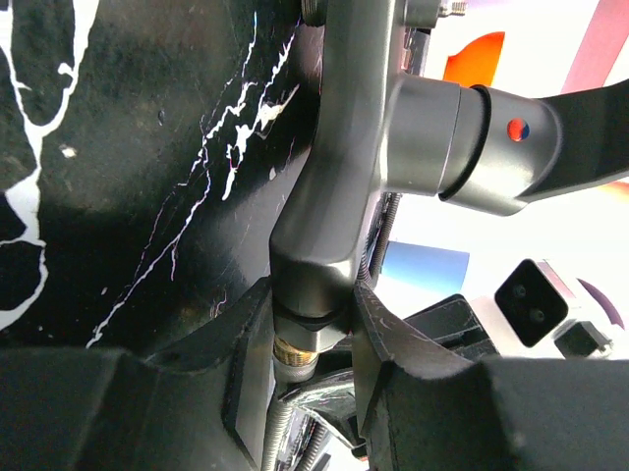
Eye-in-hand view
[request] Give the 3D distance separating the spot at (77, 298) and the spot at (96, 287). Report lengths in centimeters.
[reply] 0.5 centimeters
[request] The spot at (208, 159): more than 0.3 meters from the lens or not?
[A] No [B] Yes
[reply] [A]
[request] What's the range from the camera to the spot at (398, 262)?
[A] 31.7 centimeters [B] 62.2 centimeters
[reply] [B]
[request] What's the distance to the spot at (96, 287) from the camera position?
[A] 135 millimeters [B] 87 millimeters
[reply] [B]
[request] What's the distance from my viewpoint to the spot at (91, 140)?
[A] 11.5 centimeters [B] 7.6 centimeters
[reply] [B]
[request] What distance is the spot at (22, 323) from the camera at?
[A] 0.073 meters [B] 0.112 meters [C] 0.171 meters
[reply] [A]
